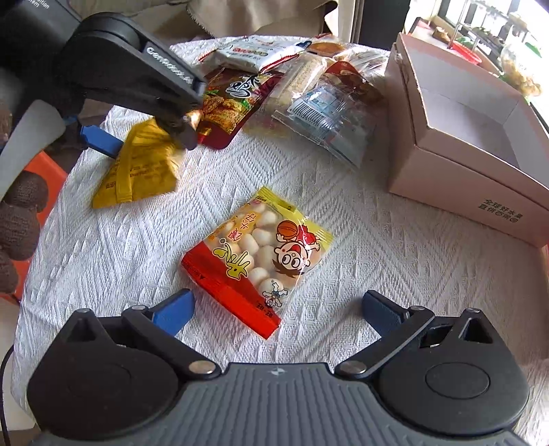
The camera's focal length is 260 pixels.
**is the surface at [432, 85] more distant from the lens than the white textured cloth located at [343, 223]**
yes

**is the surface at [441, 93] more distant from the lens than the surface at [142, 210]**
yes

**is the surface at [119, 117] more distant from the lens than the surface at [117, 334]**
yes

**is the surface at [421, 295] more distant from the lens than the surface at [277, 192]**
no

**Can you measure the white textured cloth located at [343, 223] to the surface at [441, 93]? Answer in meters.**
0.26 metres

